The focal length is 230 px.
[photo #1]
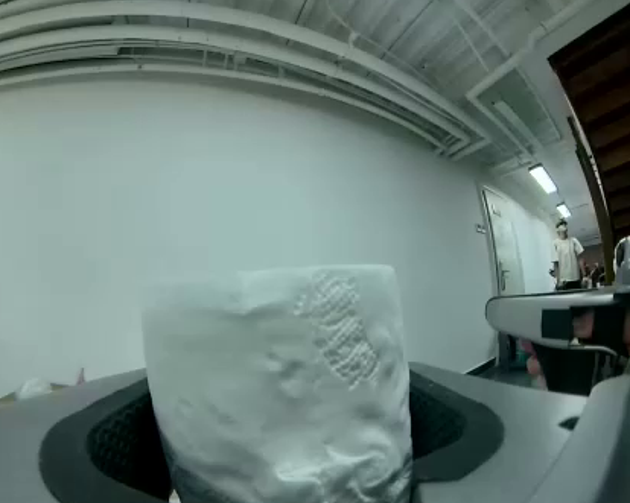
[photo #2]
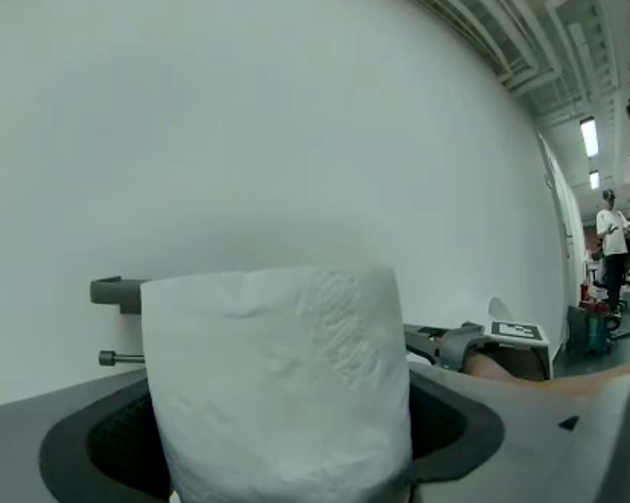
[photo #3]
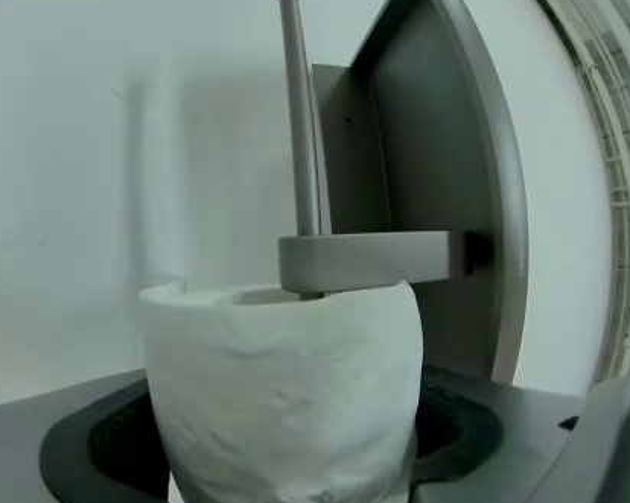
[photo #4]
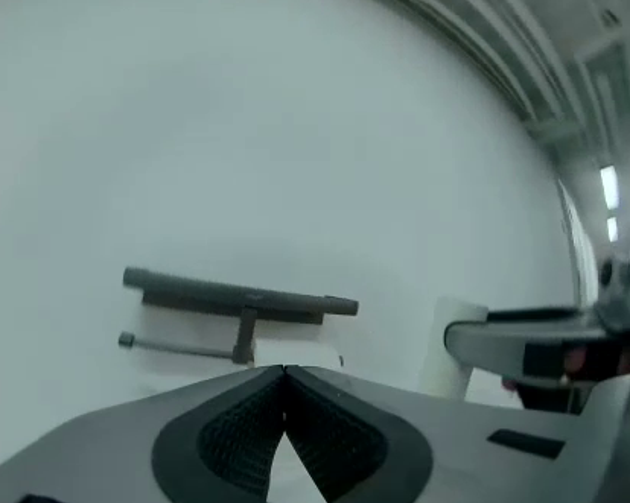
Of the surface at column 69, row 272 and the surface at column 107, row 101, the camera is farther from the surface at column 107, row 101.
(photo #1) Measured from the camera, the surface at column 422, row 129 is 2.1 meters away.
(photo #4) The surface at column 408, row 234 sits 0.5 meters from the camera.
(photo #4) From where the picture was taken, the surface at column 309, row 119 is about 0.5 meters away.
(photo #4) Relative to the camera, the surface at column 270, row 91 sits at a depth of 0.5 meters.
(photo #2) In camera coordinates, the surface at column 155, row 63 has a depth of 0.3 meters.
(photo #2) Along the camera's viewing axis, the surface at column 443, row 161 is 0.6 meters out.
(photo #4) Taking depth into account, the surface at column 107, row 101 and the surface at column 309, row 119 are 0.4 meters apart.
